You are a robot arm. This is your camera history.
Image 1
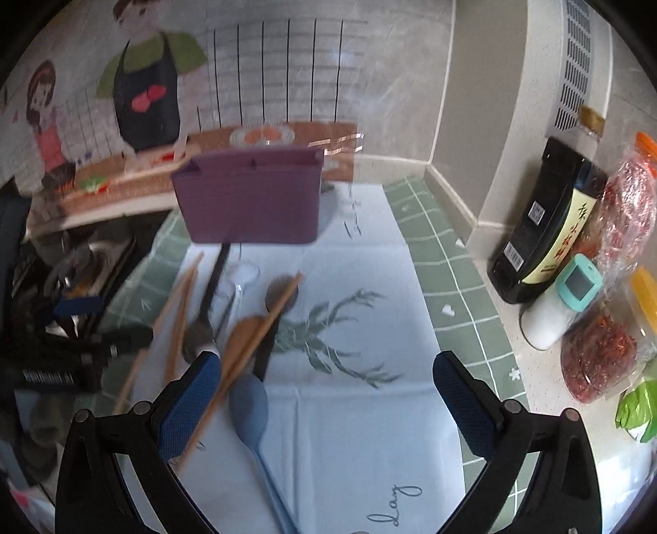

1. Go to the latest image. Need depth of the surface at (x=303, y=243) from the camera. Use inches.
12.6in.
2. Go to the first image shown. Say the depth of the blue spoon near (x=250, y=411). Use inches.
6.4in.
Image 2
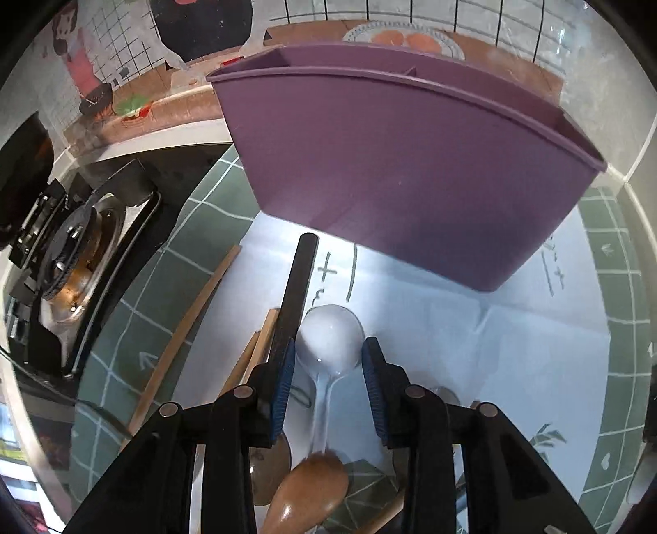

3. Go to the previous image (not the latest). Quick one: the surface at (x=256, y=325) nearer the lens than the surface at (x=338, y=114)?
Yep.
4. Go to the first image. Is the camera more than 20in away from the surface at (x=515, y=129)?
Nope.
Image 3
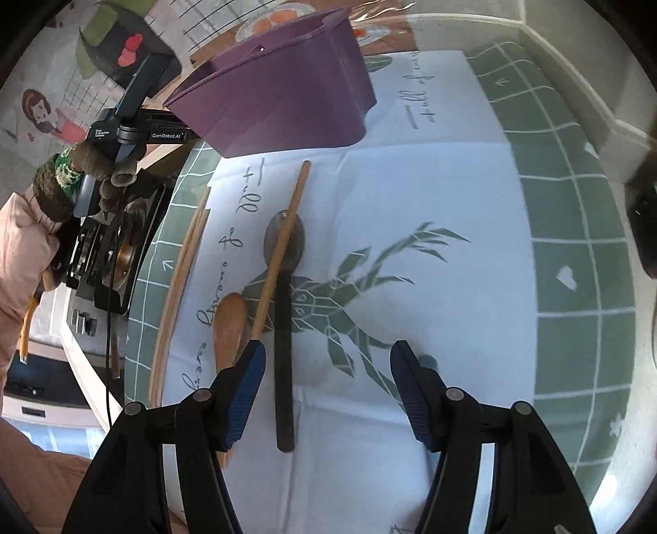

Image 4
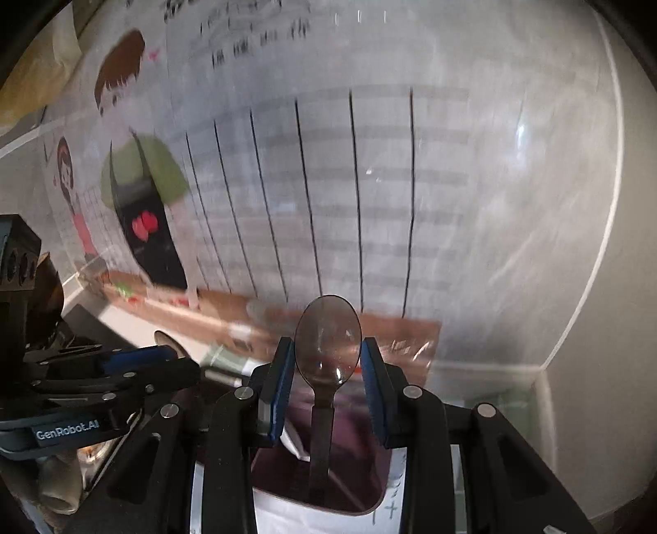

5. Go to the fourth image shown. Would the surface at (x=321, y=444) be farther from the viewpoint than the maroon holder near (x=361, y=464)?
Nope.
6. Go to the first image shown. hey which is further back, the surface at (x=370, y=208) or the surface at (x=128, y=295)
The surface at (x=370, y=208).
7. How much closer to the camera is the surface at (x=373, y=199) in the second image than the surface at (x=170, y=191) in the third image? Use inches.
7.1in.
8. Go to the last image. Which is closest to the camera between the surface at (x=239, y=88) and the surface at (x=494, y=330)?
The surface at (x=239, y=88).
